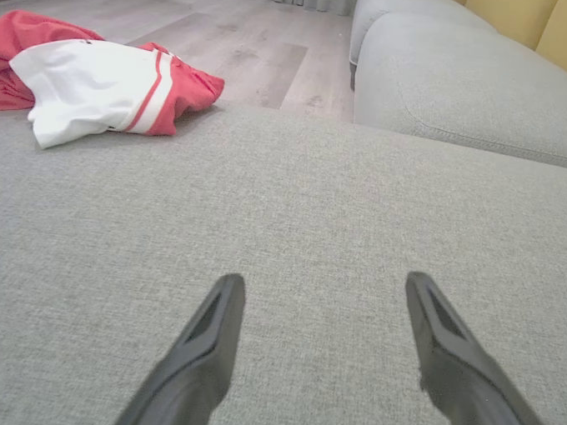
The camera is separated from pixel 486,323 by 20.6 cm.
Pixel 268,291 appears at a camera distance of 21.3 cm.
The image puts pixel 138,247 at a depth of 23.2 cm.
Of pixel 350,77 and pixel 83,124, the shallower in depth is pixel 83,124.
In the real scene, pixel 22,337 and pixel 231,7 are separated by 314.3 cm, point to point.
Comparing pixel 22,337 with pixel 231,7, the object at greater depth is pixel 231,7.
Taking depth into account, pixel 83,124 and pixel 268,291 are 20.5 cm apart.
